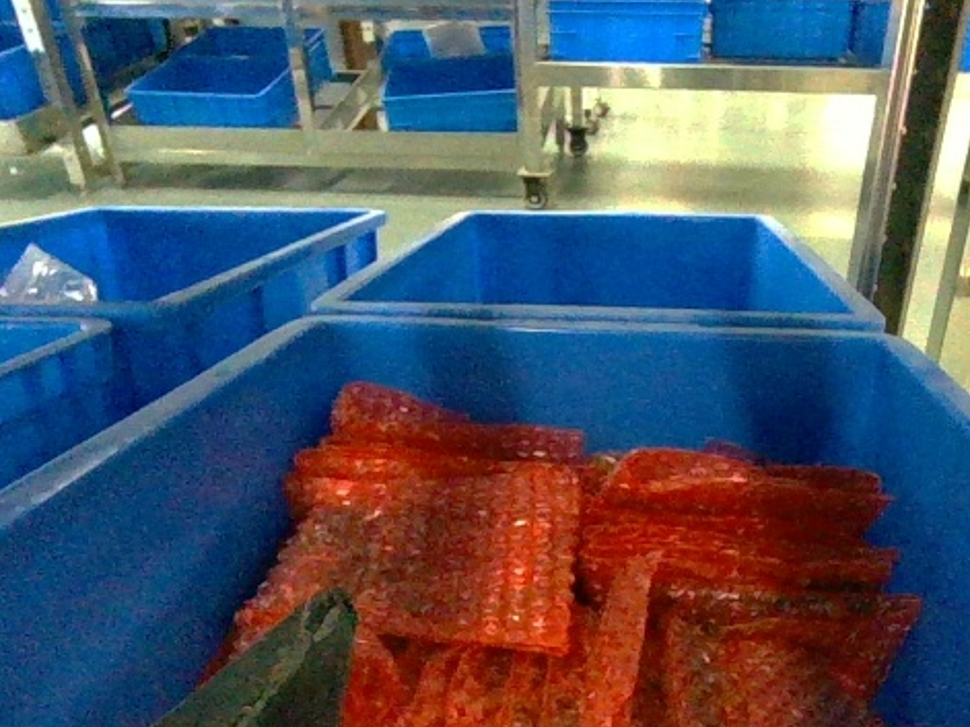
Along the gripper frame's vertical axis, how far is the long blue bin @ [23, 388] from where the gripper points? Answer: 4.5 inches down
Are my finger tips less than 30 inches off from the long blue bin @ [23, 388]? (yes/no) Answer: yes
